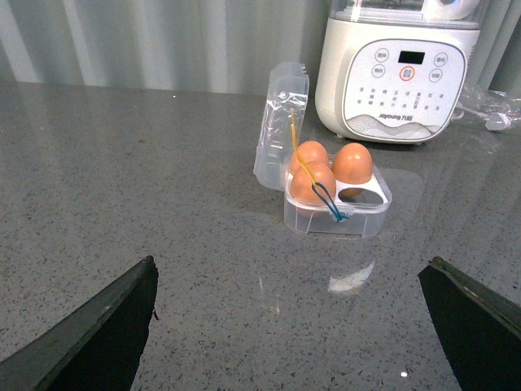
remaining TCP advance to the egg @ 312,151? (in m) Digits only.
0.234
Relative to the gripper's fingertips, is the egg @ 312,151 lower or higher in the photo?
higher
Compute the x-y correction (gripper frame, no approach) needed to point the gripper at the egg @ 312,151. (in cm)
right 4.4 and down 5.3
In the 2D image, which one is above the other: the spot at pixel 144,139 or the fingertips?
the spot at pixel 144,139
